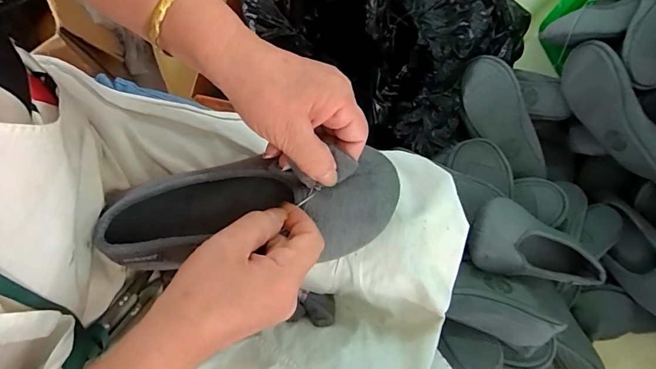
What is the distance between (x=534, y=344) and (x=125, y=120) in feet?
1.735

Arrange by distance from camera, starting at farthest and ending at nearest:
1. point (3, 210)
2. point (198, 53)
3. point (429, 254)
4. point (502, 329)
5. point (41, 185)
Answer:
point (502, 329) → point (429, 254) → point (198, 53) → point (41, 185) → point (3, 210)

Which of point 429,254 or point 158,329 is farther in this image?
point 429,254

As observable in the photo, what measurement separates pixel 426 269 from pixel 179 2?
28.4 centimetres

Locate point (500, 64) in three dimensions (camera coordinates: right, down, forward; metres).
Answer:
(0.286, -0.199, 0.696)

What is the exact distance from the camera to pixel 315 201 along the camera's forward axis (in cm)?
32.2

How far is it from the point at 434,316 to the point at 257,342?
7.01 inches

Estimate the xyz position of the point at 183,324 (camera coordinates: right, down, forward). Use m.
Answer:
(-0.085, 0.082, 0.247)

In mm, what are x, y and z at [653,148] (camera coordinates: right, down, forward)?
(490, -54, 631)

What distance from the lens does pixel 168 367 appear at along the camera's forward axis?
0.246 m

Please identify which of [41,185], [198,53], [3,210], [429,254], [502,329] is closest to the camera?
[3,210]

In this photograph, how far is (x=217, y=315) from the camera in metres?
0.252

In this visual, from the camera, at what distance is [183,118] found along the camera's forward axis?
388 millimetres

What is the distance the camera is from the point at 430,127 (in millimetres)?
709

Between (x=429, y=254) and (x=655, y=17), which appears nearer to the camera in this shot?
(x=429, y=254)

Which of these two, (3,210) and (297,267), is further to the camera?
(297,267)

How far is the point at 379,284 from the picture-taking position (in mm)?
379

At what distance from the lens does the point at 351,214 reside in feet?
1.058

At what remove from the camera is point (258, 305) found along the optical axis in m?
0.262

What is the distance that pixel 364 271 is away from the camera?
14.62 inches

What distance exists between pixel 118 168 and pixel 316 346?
9.20 inches

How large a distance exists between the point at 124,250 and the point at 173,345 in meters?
0.088

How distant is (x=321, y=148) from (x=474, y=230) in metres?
0.300
